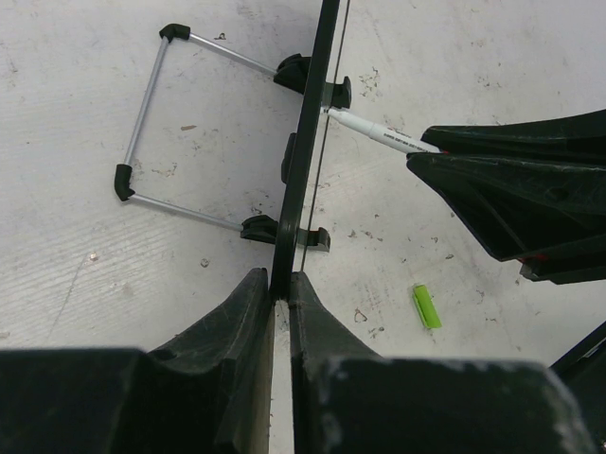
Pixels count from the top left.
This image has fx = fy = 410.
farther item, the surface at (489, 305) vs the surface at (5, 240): The surface at (489, 305)
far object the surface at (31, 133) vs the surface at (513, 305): The surface at (513, 305)
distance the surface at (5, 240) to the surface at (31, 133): 7.6 cm
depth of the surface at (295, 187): 12.7 cm
